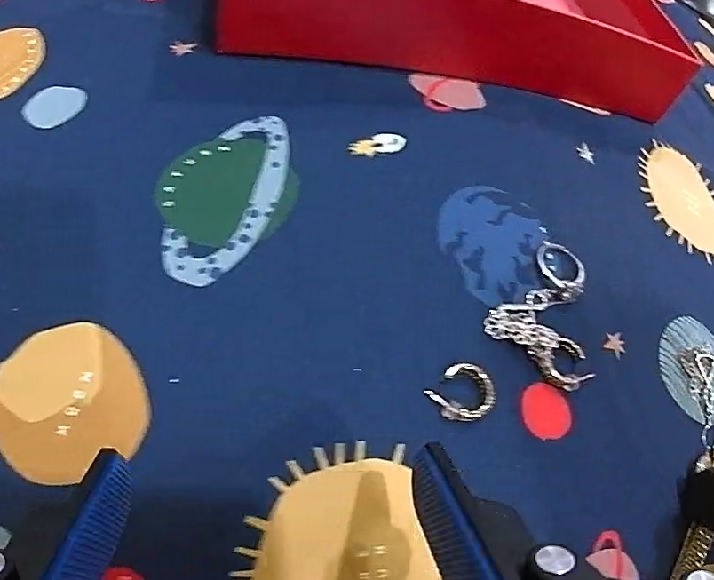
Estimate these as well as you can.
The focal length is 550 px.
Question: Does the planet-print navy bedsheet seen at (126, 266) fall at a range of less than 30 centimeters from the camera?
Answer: Yes

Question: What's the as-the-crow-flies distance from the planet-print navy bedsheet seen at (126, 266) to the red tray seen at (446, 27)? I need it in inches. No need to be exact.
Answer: Approx. 6 inches

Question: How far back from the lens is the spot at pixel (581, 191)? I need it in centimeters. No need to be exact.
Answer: Approx. 22 centimeters

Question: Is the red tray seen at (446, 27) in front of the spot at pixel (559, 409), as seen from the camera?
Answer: No

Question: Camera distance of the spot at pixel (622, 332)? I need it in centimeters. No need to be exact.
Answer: Approx. 19 centimeters

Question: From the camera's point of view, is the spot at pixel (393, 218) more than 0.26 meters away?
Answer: No

